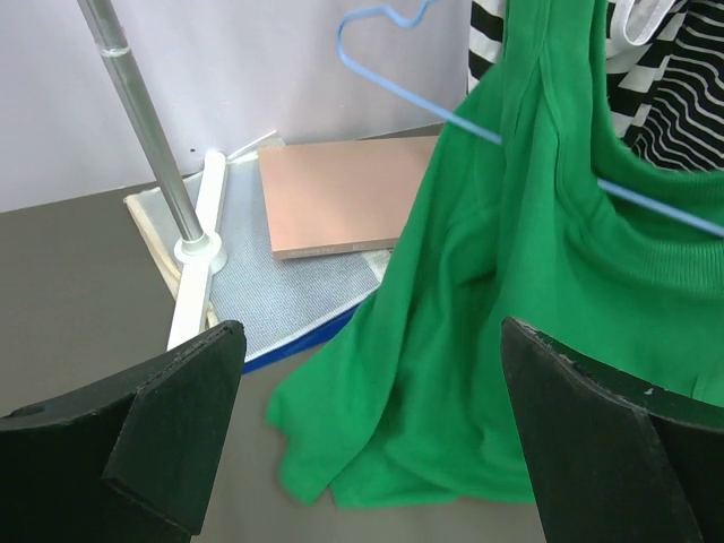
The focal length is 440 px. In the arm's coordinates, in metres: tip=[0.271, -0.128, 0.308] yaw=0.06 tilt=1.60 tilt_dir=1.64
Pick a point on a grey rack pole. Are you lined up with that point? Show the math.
Grey rack pole: pixel (164, 161)
Spot straight below the gripper: (366, 529)
Offset right in the picture ≈ -0.201 m
Offset up in the picture ≈ 0.275 m
Picture right, in the arm's axes = (cos(yaw), sin(yaw)) = (cos(0.06), sin(0.06)) = (0.998, 0.060)
Picture up, in the arm's axes = (-sin(yaw), cos(yaw)) = (-0.060, 0.998)
Move = offset right * picture right + offset up * picture up = -0.201 * (0.998, 0.060) + 0.275 * (-0.060, 0.998) = (-0.217, 0.262) m
Target = tip + move = (0.271, -0.128) + (-0.217, 0.262) = (0.054, 0.134) m
Distance to move = sqrt((-0.217)^2 + 0.262^2) = 0.340 m
Lined up (within 0.02 m)? 0.340 >= 0.02, so no
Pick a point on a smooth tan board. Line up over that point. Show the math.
Smooth tan board: pixel (335, 197)
Spot straight below the gripper: (366, 529)
Offset right in the picture ≈ -0.047 m
Offset up in the picture ≈ 0.369 m
Picture right, in the arm's axes = (cos(yaw), sin(yaw)) = (cos(0.06), sin(0.06)) = (0.998, 0.060)
Picture up, in the arm's axes = (-sin(yaw), cos(yaw)) = (-0.060, 0.998)
Move = offset right * picture right + offset up * picture up = -0.047 * (0.998, 0.060) + 0.369 * (-0.060, 0.998) = (-0.069, 0.365) m
Target = tip + move = (0.271, -0.128) + (-0.069, 0.365) = (0.202, 0.237) m
Distance to move = sqrt((-0.069)^2 + 0.365^2) = 0.371 m
Lined up already (within 0.02 m)? 0.371 >= 0.02, so no
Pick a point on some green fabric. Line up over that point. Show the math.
Green fabric: pixel (396, 417)
Spot straight below the gripper: (366, 529)
Offset right in the picture ≈ 0.023 m
Offset up in the picture ≈ 0.072 m
Picture right, in the arm's axes = (cos(yaw), sin(yaw)) = (cos(0.06), sin(0.06)) = (0.998, 0.060)
Picture up, in the arm's axes = (-sin(yaw), cos(yaw)) = (-0.060, 0.998)
Move = offset right * picture right + offset up * picture up = 0.023 * (0.998, 0.060) + 0.072 * (-0.060, 0.998) = (0.019, 0.073) m
Target = tip + move = (0.271, -0.128) + (0.019, 0.073) = (0.290, -0.055) m
Distance to move = sqrt(0.019^2 + 0.073^2) = 0.075 m
Lined up already (within 0.02 m)? 0.075 >= 0.02, so no
